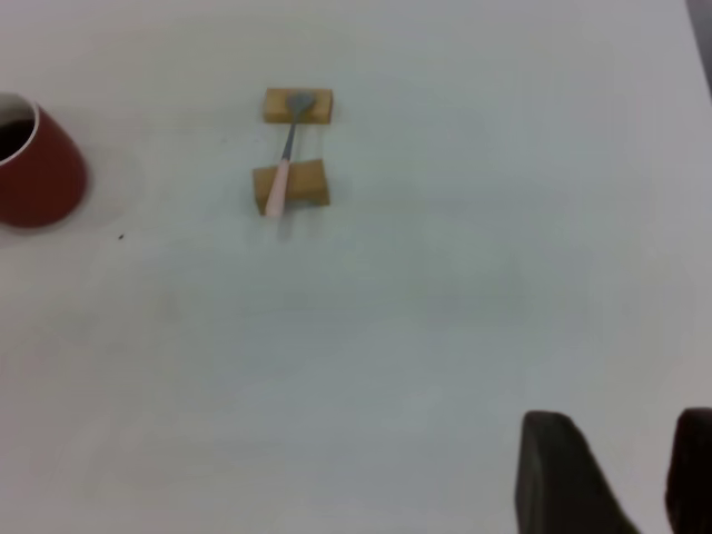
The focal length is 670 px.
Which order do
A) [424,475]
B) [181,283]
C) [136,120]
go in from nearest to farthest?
[424,475] < [181,283] < [136,120]

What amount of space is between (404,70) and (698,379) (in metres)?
0.377

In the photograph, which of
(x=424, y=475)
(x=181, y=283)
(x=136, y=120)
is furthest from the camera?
(x=136, y=120)

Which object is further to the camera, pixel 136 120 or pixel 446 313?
pixel 136 120

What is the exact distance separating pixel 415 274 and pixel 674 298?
0.205 meters

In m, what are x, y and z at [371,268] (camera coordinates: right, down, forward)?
(0.018, -0.003, 0.565)

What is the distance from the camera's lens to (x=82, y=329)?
21.64 inches

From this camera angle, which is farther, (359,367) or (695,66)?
(695,66)

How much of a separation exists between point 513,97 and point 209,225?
30.6 centimetres

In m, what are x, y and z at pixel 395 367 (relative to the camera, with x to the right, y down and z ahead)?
(0.035, 0.074, 0.525)

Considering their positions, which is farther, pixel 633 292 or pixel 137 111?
pixel 137 111

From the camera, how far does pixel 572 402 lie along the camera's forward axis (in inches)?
20.02

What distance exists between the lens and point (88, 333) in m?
0.548

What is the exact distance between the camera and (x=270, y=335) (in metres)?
0.541

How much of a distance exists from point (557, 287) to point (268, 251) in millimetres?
241

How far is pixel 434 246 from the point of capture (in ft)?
1.875

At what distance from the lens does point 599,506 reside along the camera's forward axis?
3.52 inches

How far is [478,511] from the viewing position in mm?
477

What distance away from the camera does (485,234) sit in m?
0.575

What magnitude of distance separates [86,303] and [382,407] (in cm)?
25.8

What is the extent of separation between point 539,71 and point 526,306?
0.816ft

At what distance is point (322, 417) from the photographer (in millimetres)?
510

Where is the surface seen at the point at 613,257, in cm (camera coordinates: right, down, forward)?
(21.7, -1.2, 56.0)
